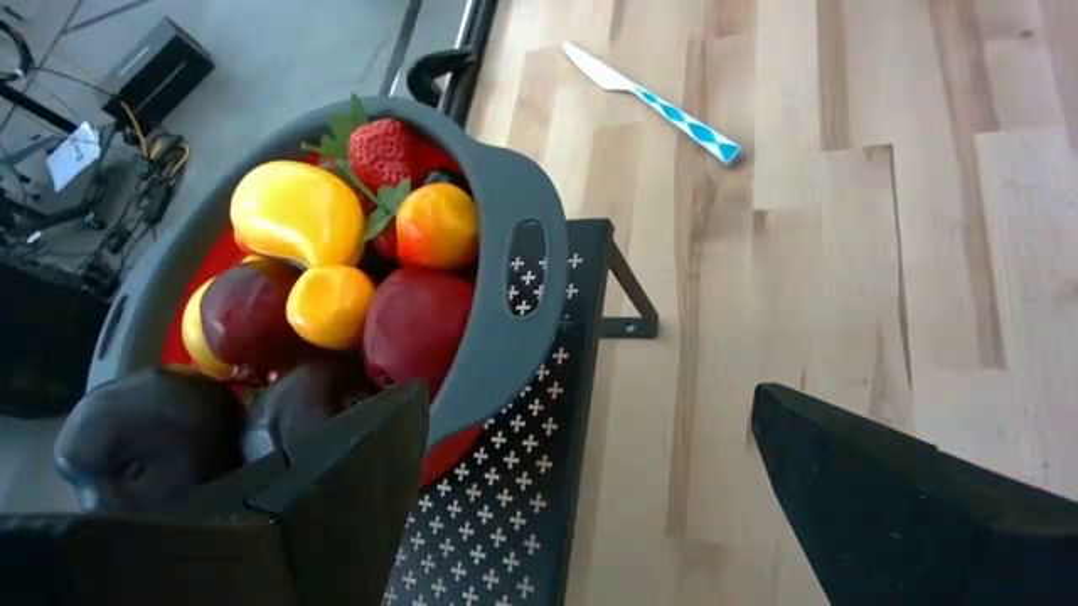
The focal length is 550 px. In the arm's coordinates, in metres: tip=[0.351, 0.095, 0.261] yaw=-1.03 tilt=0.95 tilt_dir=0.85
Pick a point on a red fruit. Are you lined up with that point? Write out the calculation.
Red fruit: at (421, 303)
Where the gripper would land, going straight down: (741, 549)
Error right in the image ≈ -0.066 m
Error up in the image ≈ 0.055 m
Image right, in the arm's axes = (cos(yaw), sin(yaw)) = (cos(-1.03), sin(-1.03)) = (0.515, -0.857)
Image up, in the arm's axes = (-sin(yaw), cos(yaw)) = (0.857, 0.515)
Move = error right · image right + error up · image up = -0.066 · (0.515, -0.857) + 0.055 · (0.857, 0.515) = (0.013, 0.085) m
Goal = tip + move = (0.351, 0.095) + (0.013, 0.085) = (0.364, 0.180) m
Distance to move = √(0.013² + 0.085²) = 0.086 m
Lined up (within 0.02 m)? 0.086 ≥ 0.02, so no
